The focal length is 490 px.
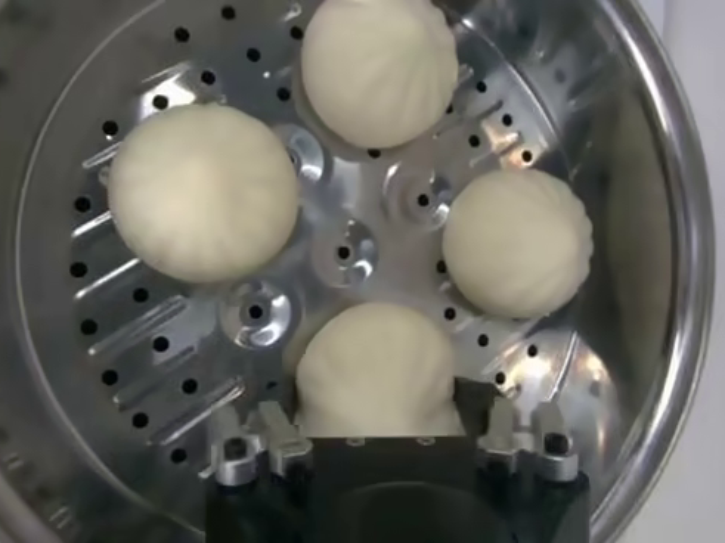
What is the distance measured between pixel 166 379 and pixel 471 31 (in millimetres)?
230

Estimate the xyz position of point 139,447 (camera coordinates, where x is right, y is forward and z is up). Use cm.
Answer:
(-9.7, 20.6, -7.6)

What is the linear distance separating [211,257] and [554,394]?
18.8 cm

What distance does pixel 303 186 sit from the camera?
9.15 inches

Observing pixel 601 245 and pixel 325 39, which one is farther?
pixel 601 245

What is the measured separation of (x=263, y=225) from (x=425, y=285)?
91mm

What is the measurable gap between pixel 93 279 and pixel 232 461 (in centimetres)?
11.2

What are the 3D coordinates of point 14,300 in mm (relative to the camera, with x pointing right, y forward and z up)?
(-137, 187, -11)

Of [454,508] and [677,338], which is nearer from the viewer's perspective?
[454,508]

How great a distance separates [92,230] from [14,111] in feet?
0.172

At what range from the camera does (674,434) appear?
194 millimetres

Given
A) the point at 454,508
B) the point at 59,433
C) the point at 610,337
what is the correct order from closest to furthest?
1. the point at 454,508
2. the point at 59,433
3. the point at 610,337

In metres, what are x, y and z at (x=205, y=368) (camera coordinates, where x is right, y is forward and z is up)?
(-0.070, 0.217, -0.043)

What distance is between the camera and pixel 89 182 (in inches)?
8.15

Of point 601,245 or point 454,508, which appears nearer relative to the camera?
point 454,508

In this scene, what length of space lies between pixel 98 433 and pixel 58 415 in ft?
0.057

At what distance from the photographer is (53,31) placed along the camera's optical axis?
18.2 centimetres

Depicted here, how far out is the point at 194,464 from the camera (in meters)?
0.213

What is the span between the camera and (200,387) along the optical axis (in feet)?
0.708

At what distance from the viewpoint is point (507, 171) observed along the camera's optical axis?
0.239m

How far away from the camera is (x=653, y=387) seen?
0.205 meters

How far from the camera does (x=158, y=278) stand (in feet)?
0.700

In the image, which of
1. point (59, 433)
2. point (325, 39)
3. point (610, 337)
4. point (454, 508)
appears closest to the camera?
point (454, 508)
